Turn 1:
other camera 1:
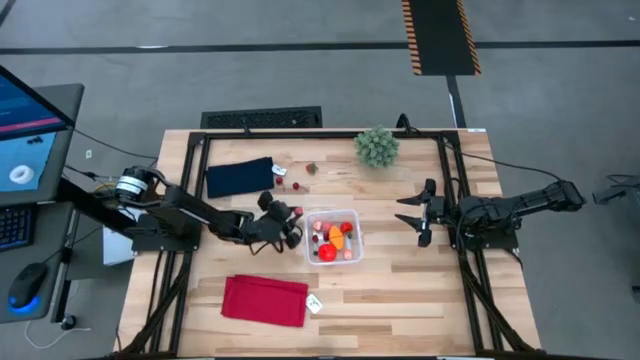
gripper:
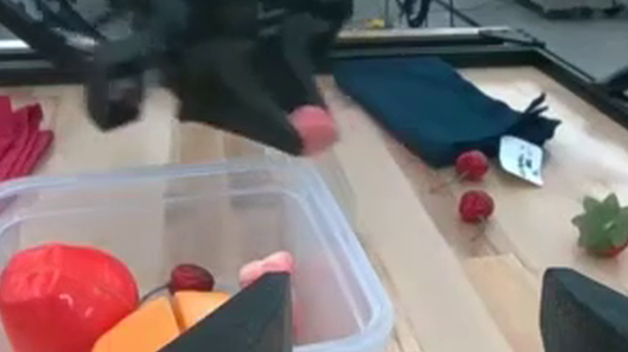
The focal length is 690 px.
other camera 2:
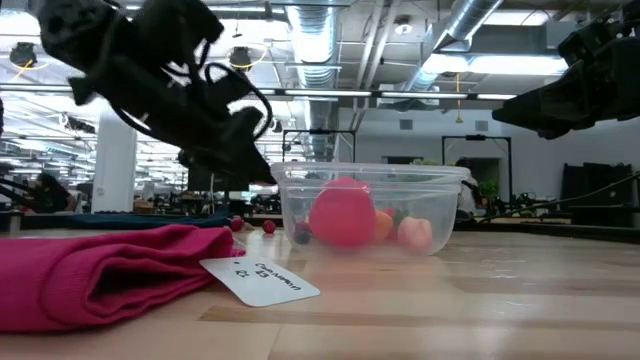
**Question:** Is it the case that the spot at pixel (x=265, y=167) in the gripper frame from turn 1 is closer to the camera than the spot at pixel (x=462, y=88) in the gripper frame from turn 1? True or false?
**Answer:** True.

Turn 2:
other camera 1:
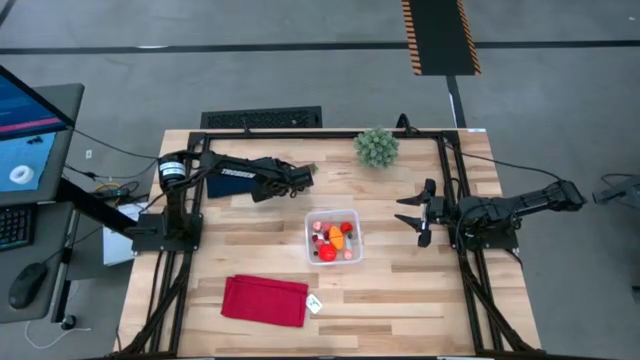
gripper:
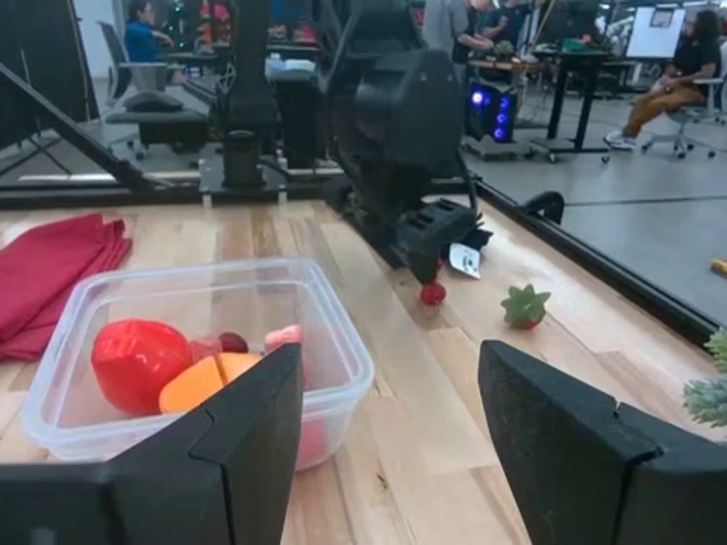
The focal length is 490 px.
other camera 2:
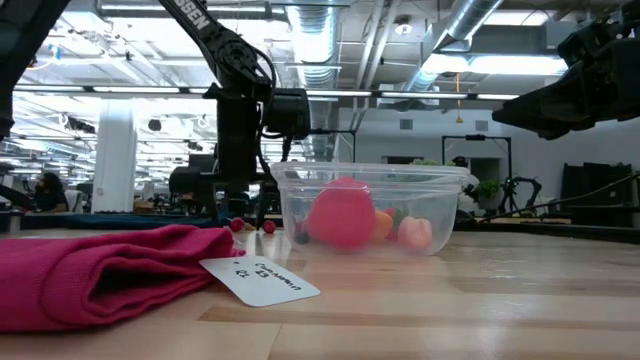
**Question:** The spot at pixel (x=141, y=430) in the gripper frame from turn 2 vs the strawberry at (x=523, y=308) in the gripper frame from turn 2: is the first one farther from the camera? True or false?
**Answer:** False.

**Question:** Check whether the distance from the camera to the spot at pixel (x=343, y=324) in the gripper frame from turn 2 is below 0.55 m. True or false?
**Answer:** True.

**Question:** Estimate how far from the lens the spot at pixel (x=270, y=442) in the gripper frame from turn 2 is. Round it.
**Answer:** 0.07 m.

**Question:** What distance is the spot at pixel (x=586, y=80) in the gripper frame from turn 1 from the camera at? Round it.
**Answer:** 0.68 m.

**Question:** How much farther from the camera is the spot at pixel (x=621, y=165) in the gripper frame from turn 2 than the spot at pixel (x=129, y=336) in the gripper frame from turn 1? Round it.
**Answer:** 4.05 m.

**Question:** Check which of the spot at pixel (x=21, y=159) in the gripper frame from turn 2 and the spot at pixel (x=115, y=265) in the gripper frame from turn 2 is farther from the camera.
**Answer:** The spot at pixel (x=21, y=159) in the gripper frame from turn 2.

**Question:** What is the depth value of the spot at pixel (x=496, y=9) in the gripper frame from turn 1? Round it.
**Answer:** 4.11 m.

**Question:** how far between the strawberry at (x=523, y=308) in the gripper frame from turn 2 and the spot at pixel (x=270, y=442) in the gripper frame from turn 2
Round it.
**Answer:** 0.38 m.

